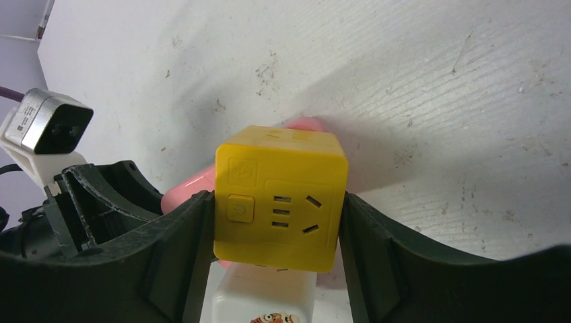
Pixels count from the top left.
I wonder if pixel column 491, row 60 is further away from the camera than pixel column 204, row 245. Answer in JSON. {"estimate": true}
Is pixel column 72, row 31 located more distant from the camera compared to pixel column 417, row 235? Answer in JSON. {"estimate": true}
For this photo, is pixel column 367, row 219 or pixel column 450, row 201 closer to the camera? Answer in JSON. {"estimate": "pixel column 367, row 219"}
Distance of pixel column 450, row 201 relative to pixel column 417, row 235? In mm, please. Roughly is fine. Answer in JSON. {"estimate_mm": 97}
Measure the straight-line distance from pixel column 72, row 31 to pixel column 283, row 207. In mm, please. Roughly is fine. Answer in JSON. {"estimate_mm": 580}
Pixel column 283, row 207 closer than 60 mm to the lens? Answer in JSON. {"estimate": false}
